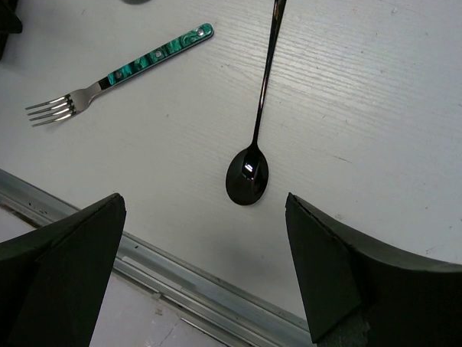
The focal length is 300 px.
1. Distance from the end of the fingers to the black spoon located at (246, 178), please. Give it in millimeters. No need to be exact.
118 millimeters.
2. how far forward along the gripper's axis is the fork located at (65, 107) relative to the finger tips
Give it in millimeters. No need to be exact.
174 millimeters.
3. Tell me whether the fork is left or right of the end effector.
Left.
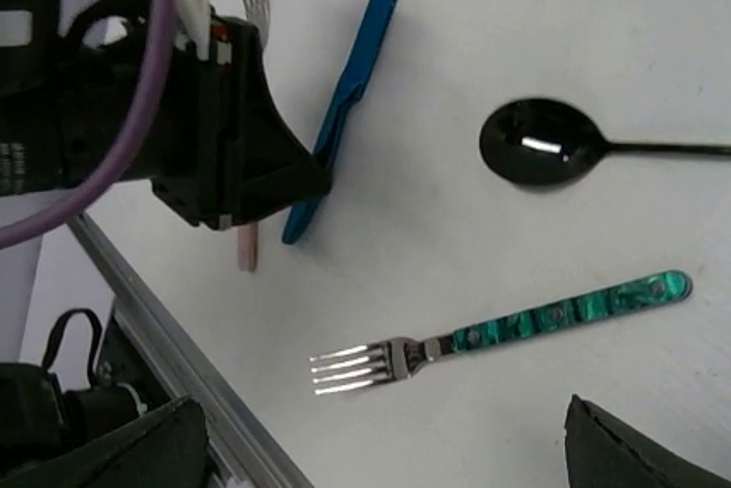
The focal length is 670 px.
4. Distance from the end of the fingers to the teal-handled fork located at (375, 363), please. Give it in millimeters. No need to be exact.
234 millimeters.
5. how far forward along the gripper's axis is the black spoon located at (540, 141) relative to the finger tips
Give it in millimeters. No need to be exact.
167 millimeters.
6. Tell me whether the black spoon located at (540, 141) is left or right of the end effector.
Right.
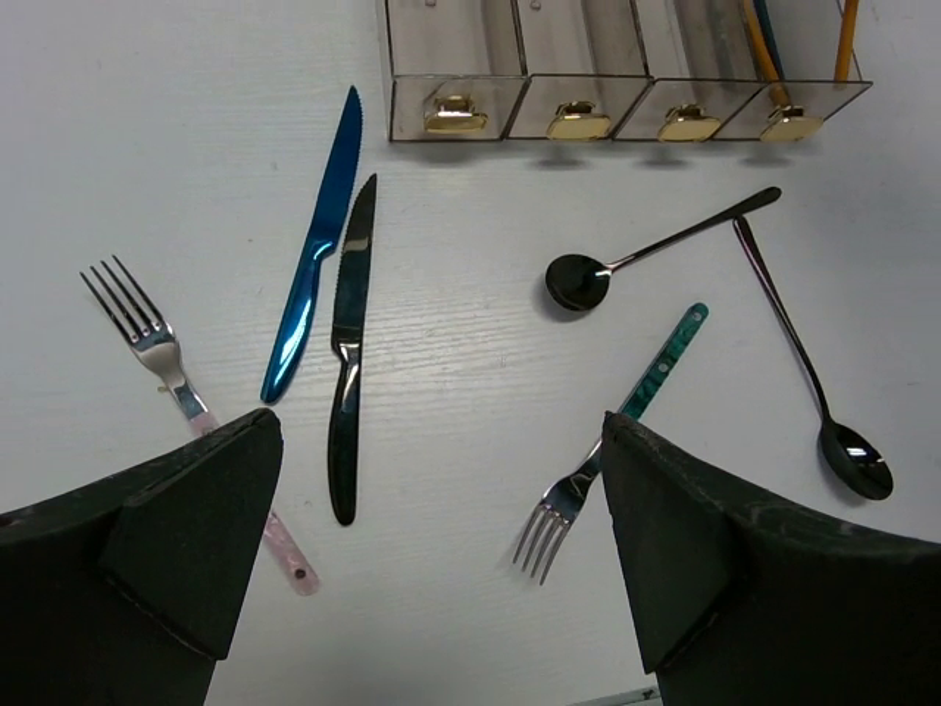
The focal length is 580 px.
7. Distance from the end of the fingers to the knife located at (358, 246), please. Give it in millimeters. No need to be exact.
237 millimeters.
